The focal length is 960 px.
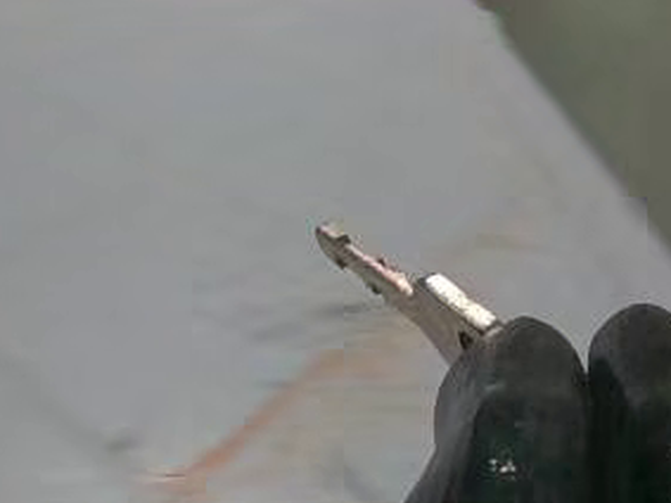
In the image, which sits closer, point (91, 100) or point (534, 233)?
point (534, 233)

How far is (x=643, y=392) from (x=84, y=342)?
0.188m

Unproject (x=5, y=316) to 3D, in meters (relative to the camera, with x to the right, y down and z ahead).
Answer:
(-0.079, 0.016, 0.252)

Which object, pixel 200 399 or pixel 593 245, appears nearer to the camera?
pixel 200 399

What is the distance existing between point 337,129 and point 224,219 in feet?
0.266

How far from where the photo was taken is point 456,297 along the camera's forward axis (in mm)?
127

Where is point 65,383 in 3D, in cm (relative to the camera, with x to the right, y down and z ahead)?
(-6.0, 3.0, 22.9)

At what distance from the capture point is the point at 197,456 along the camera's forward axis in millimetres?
209

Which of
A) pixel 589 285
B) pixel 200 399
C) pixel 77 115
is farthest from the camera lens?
pixel 77 115

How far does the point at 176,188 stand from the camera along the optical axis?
12.37 inches

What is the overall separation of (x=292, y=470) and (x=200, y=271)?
0.080 m

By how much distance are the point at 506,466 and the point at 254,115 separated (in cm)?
31.2

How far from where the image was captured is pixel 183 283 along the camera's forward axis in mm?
265

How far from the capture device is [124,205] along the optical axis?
30.3 cm

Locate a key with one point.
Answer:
[411, 285]

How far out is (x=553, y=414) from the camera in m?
0.073

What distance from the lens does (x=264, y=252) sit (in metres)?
0.281

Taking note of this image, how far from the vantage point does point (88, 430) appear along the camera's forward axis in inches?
8.52
